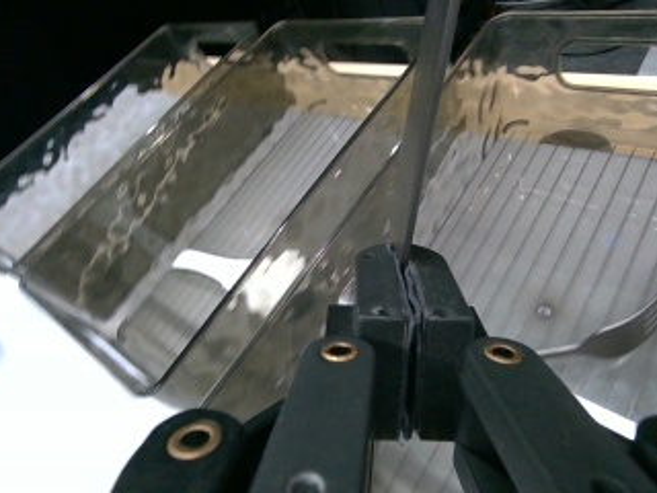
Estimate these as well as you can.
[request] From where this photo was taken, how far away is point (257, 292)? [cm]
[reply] Along the camera's viewing axis, point (257, 292) is 20.5 cm out.
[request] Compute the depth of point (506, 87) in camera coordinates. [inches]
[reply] The distance from the camera to point (506, 87) is 10.7 in.
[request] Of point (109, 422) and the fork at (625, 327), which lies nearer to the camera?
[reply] Of point (109, 422) and the fork at (625, 327), the lower depth value goes to the fork at (625, 327).
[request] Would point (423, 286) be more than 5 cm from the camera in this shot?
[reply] yes
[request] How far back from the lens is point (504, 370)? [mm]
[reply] Point (504, 370) appears at a camera distance of 65 mm.
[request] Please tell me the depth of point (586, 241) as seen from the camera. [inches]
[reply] Point (586, 241) has a depth from the camera of 8.8 in.
